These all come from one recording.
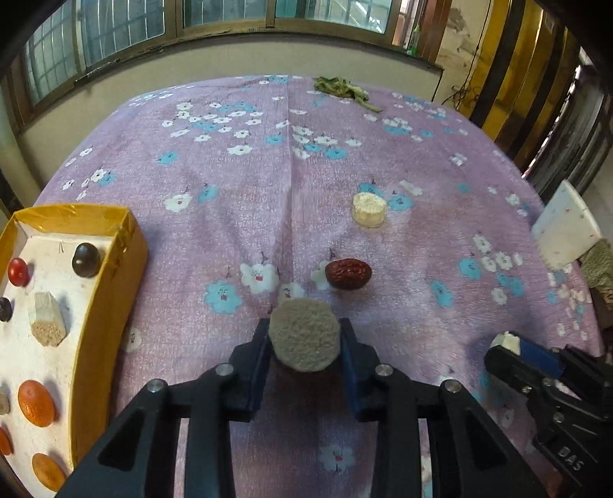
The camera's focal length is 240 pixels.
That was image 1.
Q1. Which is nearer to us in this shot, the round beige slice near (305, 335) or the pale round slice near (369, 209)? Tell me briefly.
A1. Looks like the round beige slice.

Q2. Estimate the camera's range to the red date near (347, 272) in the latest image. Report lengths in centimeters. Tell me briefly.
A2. About 13.9 cm from the camera.

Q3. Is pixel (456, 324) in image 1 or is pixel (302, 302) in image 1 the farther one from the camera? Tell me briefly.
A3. Pixel (456, 324) in image 1, it's more distant.

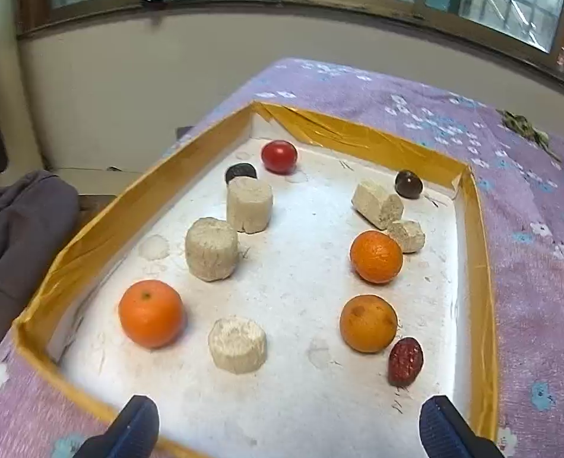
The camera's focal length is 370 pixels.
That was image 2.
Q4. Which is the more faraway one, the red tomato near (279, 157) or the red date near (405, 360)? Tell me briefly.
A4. That's the red tomato.

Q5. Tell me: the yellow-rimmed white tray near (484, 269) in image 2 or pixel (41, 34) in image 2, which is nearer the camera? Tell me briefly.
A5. The nearer one is the yellow-rimmed white tray near (484, 269) in image 2.

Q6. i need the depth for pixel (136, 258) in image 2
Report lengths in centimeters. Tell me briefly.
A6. Maybe 22.7 cm.

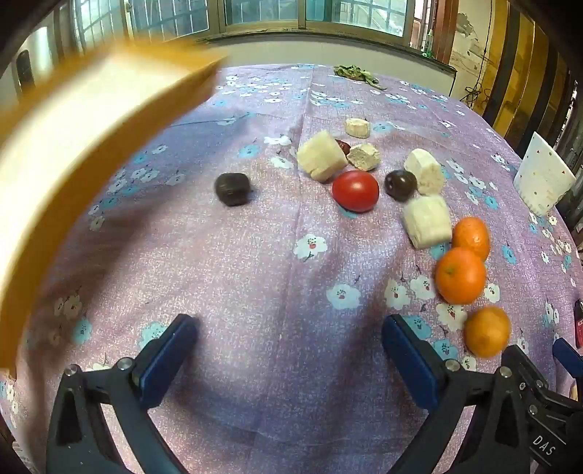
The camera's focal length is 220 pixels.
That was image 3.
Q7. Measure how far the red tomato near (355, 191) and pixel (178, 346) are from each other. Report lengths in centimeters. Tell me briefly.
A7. approx 13.5 cm

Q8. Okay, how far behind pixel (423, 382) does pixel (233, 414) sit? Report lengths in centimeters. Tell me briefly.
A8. That's about 2.4 cm.

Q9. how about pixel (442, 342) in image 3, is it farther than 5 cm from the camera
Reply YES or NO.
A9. YES.

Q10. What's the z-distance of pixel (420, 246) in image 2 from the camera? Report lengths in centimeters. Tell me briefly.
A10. Pixel (420, 246) in image 2 sits about 25.7 cm away.

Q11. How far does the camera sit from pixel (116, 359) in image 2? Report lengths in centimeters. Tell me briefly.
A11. The camera is 16.9 cm from pixel (116, 359) in image 2.

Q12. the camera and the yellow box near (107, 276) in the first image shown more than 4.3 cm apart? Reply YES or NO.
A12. YES.

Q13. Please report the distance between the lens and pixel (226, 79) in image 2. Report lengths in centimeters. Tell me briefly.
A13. 139.2 cm from the camera.

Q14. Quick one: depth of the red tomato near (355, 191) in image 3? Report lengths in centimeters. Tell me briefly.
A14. About 13.9 cm.

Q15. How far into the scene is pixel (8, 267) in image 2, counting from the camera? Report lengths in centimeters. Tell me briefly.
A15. 49.0 cm or so.

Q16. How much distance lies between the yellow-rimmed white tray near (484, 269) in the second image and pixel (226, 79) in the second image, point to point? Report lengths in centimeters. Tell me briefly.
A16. I'd say 138.9 cm.

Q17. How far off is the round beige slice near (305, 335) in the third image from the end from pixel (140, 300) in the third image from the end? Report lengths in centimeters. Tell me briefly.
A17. Estimated: 11.6 cm.

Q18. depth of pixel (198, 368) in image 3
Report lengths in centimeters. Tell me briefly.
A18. Somewhere near 9.7 cm.

